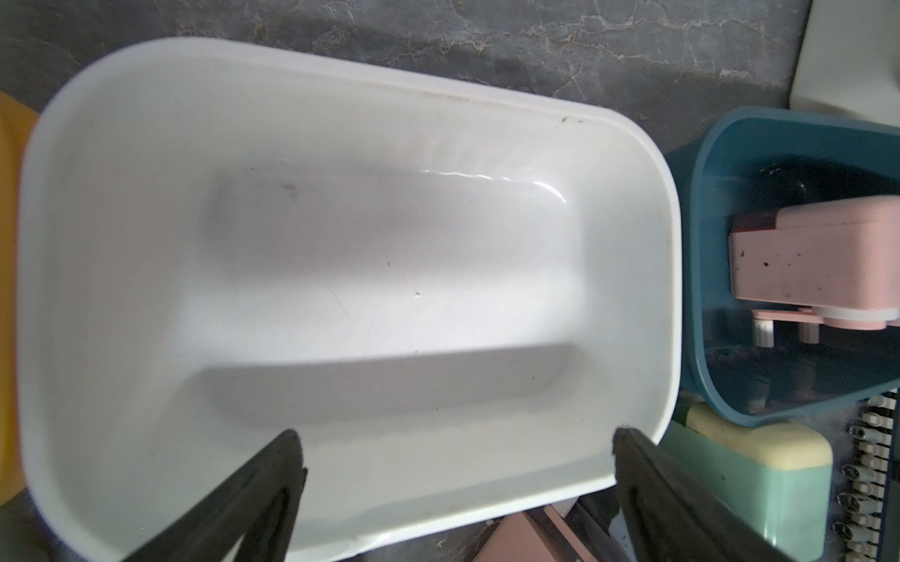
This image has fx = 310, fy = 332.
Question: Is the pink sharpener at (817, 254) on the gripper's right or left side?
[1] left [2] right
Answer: [2] right

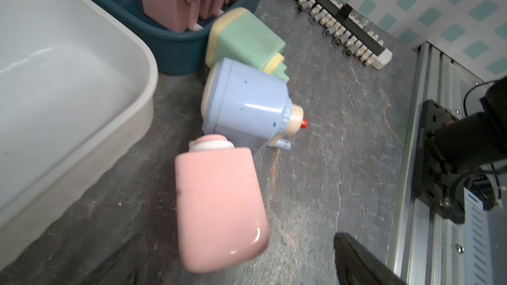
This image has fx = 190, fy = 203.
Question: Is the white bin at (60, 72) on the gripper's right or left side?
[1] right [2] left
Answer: [2] left

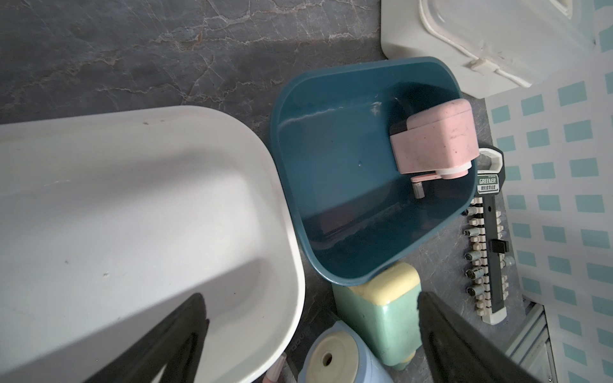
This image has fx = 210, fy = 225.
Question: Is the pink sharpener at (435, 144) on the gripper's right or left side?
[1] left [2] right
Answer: [2] right

